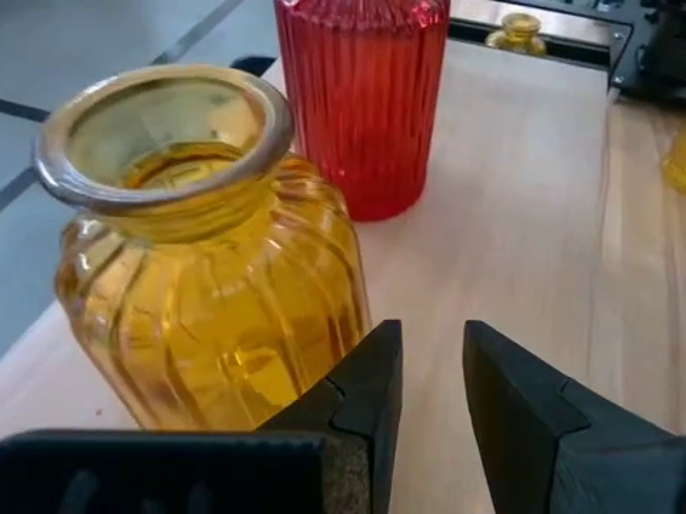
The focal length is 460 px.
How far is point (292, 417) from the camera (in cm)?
6.2
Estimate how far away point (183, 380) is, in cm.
7.8
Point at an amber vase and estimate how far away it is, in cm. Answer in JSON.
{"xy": [209, 279], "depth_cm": 7.0}
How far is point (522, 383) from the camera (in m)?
0.073
